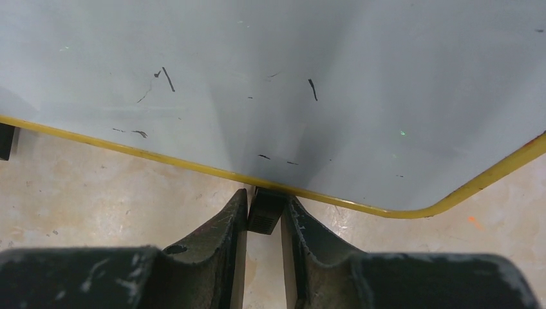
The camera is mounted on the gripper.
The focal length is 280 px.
Query: Could you estimate how far the surface at 223,112 is from the camera?
[1] 19 centimetres
[2] 12 centimetres
Result: [2]
Query: Estimate the real-world distance between the surface at 465,15 and the surface at 442,172.
[1] 7 centimetres
[2] 3 centimetres
[3] 15 centimetres
Result: [1]
Query: distance camera the surface at 445,161
[1] 11 centimetres
[2] 6 centimetres
[3] 3 centimetres
Result: [1]
Query: What's the 3D distance the surface at 223,112 to the surface at 123,210?
[1] 18 centimetres
[2] 9 centimetres
[3] 5 centimetres
Result: [2]
